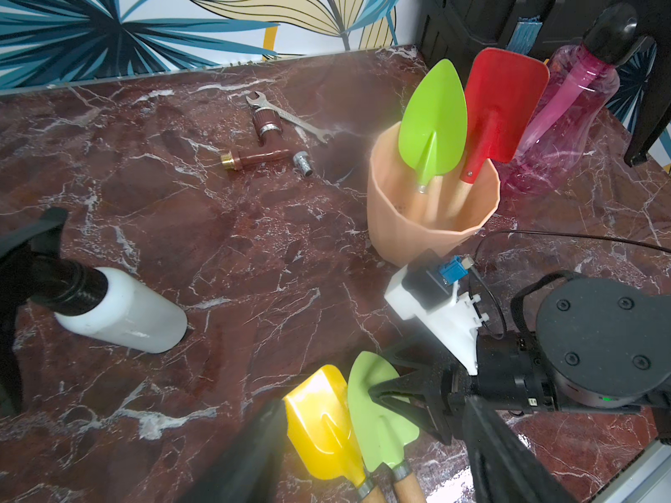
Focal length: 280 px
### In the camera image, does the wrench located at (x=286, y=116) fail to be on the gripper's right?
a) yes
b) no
a

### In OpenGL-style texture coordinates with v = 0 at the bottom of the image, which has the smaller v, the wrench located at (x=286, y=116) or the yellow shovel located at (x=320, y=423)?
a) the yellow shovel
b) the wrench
a

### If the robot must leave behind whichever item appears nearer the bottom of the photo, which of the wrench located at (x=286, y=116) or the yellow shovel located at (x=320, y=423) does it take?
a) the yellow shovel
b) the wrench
b

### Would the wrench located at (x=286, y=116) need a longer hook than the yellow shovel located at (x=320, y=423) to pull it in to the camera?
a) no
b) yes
b

